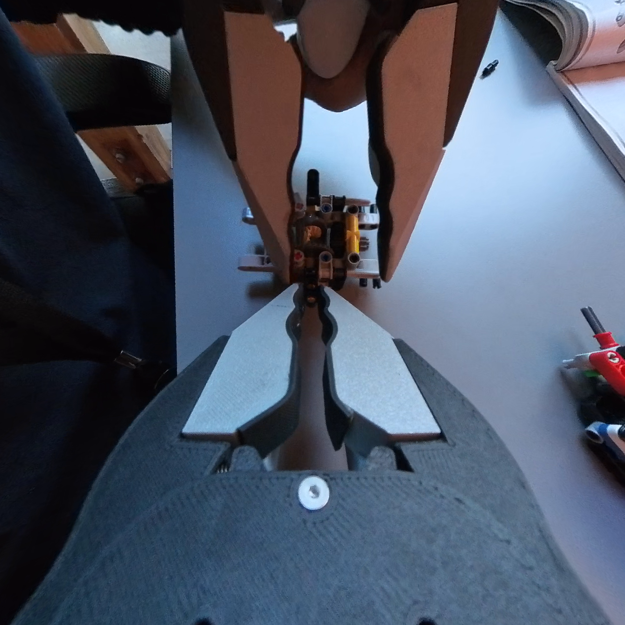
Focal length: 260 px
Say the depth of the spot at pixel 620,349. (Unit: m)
Its depth is about 0.13 metres.
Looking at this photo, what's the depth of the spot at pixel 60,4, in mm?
Somewhere near 190 millimetres.
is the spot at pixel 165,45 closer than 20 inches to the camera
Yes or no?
No
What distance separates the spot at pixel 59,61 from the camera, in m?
Approximately 0.26 metres.
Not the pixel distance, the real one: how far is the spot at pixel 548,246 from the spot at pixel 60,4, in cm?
I get 39 centimetres.
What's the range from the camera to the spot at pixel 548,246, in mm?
I'd estimate 176 millimetres.
